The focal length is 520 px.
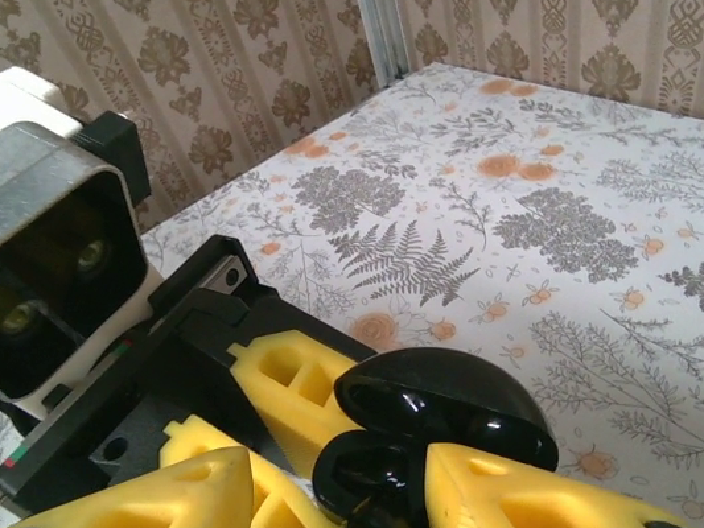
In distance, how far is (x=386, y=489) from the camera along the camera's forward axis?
0.108 metres

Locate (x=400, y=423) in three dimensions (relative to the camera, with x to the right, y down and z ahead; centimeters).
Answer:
(1.1, 3.5, 11.2)

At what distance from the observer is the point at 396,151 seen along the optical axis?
2.029 ft

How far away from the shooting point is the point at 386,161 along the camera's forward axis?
24.00 inches

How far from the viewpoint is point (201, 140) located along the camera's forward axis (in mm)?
721

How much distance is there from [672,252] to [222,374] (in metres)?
0.383

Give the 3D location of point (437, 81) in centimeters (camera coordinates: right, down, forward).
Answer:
(11.9, -25.5, 72.8)

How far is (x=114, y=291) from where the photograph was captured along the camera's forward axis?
117mm

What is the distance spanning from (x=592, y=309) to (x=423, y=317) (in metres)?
0.124

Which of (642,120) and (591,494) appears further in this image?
(642,120)

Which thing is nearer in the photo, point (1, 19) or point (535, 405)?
point (535, 405)

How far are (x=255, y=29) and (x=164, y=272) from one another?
365 millimetres

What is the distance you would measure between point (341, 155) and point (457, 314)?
1.034ft

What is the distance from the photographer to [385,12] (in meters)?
0.779

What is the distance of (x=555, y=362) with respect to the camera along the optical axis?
0.354 metres

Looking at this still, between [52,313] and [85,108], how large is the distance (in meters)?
0.617

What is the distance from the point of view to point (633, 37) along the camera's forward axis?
52.2cm

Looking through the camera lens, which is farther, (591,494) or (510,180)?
(510,180)

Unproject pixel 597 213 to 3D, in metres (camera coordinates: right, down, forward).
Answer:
(0.210, -0.044, 0.449)

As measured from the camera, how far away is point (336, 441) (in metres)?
0.116

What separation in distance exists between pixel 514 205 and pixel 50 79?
537 mm

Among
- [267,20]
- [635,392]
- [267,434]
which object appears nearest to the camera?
[267,434]

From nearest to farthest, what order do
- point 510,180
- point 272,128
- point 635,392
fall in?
1. point 635,392
2. point 510,180
3. point 272,128
